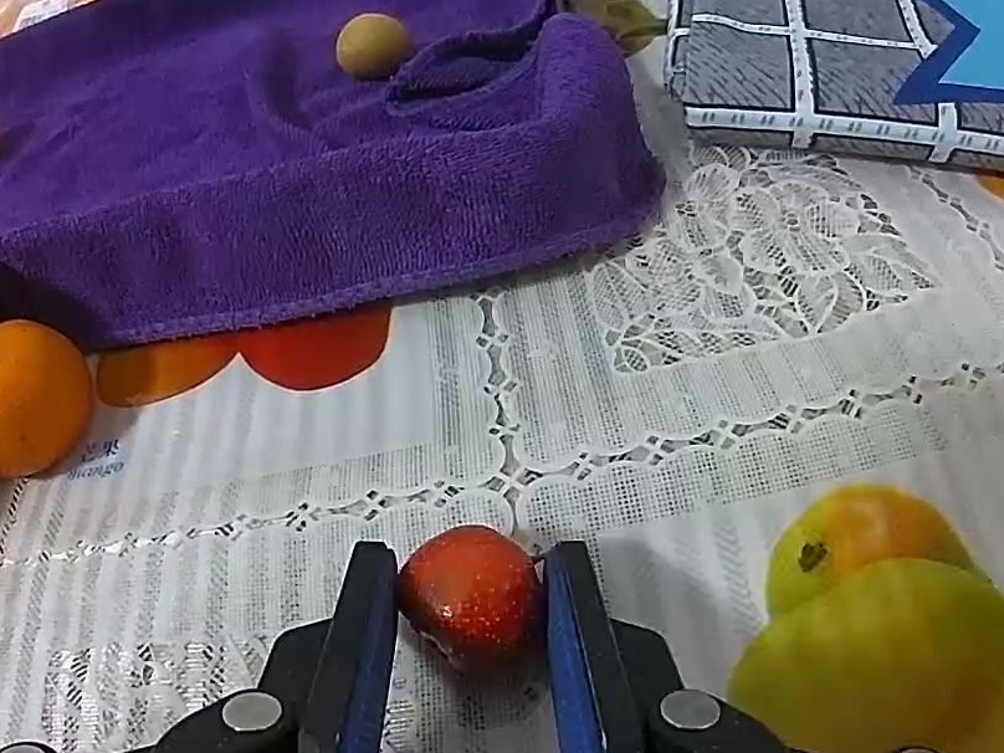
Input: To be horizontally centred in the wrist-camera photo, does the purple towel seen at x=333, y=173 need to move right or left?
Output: right
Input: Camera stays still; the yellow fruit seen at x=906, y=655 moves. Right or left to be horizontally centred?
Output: left
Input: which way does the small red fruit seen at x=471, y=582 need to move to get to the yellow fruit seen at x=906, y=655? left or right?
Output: right
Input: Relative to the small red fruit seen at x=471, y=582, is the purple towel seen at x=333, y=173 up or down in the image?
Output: up
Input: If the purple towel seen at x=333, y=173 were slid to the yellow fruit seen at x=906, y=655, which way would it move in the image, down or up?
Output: down
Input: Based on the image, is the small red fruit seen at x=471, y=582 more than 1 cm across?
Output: yep
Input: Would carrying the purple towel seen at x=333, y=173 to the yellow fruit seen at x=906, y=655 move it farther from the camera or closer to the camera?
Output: closer
